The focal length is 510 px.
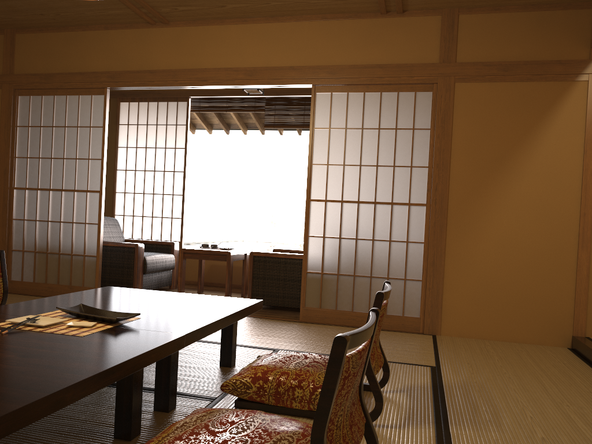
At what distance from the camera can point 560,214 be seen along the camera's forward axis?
3.74 metres

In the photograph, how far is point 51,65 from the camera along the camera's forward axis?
15.6 feet

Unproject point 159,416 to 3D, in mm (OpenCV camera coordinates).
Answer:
(-548, 738, 2054)

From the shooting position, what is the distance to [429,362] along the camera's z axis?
3.11m

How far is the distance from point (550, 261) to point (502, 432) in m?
2.07

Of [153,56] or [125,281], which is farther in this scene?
[125,281]

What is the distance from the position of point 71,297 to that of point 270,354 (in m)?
1.08

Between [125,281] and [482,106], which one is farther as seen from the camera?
[125,281]

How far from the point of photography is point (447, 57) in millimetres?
3914

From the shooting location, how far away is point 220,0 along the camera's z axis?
13.1ft

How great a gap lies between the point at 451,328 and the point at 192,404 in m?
2.37

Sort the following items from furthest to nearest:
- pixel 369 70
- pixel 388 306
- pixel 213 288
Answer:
pixel 388 306, pixel 213 288, pixel 369 70

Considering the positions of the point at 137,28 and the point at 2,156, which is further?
the point at 2,156

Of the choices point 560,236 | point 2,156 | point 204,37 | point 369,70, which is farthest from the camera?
point 2,156

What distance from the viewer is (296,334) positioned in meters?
3.72

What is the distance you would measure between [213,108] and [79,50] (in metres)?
1.84

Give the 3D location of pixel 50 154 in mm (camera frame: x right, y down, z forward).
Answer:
(-3937, -1254, 8223)

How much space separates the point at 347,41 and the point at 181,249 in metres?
2.48

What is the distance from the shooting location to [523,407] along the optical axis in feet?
7.82

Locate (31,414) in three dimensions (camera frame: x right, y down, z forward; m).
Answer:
(-0.61, 0.42, 1.18)

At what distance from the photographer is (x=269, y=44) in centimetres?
426

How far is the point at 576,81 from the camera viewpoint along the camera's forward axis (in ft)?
12.2

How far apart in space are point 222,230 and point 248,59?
8589 millimetres
